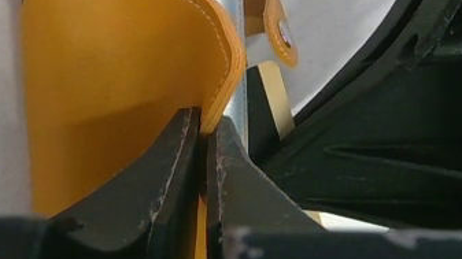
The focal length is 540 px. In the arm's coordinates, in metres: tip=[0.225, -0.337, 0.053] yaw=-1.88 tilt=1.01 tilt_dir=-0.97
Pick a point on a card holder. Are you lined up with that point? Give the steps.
Card holder: pixel (108, 73)
Where the gripper would land if lowered vertically: (124, 102)
Offset right in the picture: about -0.022 m
Offset up in the picture: about 0.015 m
Picture right, in the arm's axes = (cos(yaw), sin(yaw)) = (cos(-1.88), sin(-1.88)) = (-0.304, -0.953)
Picture up, in the arm's axes = (-sin(yaw), cos(yaw)) = (0.953, -0.304)
Move = offset right * picture right + offset up * picture up = -0.022 * (-0.304, -0.953) + 0.015 * (0.953, -0.304) = (0.021, 0.016) m
Goal = tip + move = (0.225, -0.337) + (0.021, 0.016) = (0.246, -0.321) m
Length of the move = sqrt(0.021^2 + 0.016^2) = 0.026 m
Lined up (within 0.02 m)? 0.026 >= 0.02, so no
